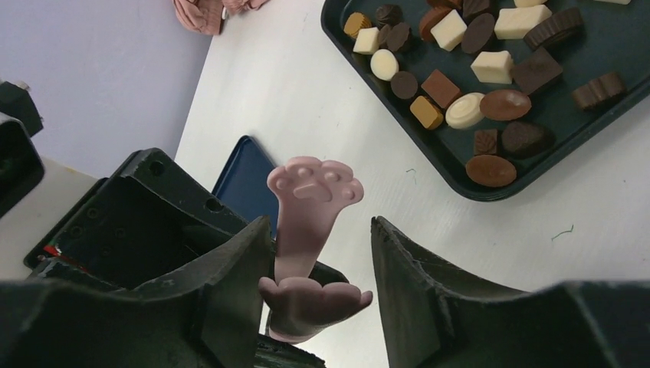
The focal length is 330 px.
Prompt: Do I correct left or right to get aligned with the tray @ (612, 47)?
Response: Right.

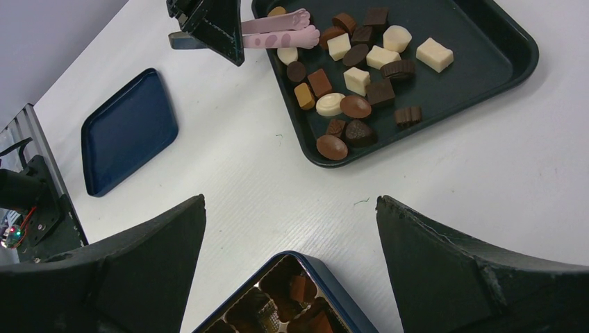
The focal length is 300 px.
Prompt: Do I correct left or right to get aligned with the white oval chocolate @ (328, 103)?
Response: Right.

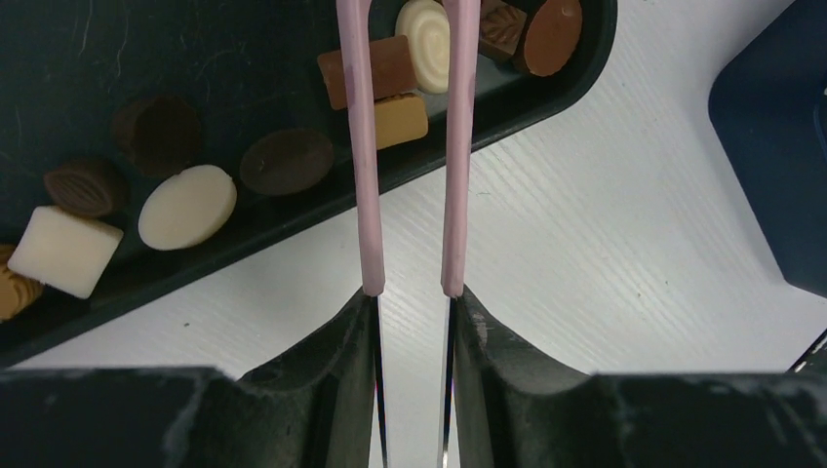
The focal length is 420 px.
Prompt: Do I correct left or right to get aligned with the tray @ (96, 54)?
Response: Left.

